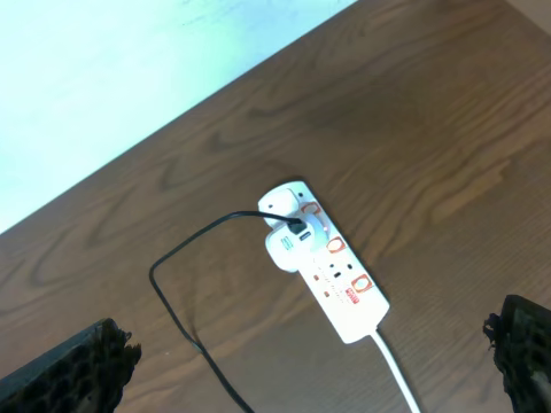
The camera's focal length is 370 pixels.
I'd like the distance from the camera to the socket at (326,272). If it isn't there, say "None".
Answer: About 43.1 centimeters
